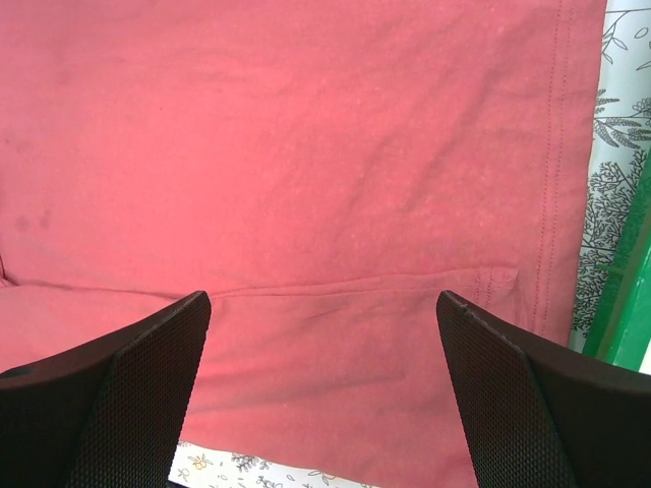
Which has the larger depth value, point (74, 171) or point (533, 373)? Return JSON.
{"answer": "point (74, 171)"}
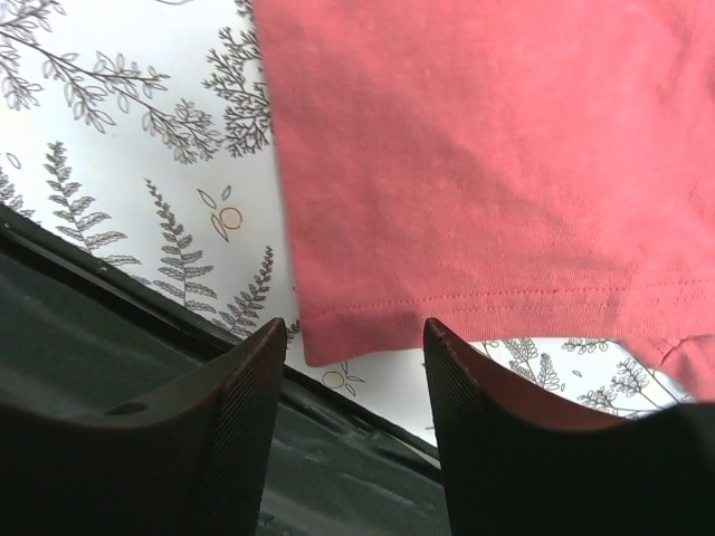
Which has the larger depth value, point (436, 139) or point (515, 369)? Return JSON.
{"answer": "point (515, 369)"}
